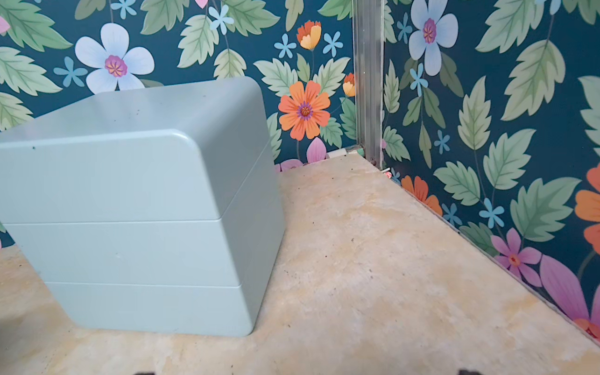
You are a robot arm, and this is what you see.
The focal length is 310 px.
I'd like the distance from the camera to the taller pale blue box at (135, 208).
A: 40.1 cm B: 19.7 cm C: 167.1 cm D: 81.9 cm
B
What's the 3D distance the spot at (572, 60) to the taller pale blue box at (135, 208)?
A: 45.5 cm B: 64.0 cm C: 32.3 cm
C
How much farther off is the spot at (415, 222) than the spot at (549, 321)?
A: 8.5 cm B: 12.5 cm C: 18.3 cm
B
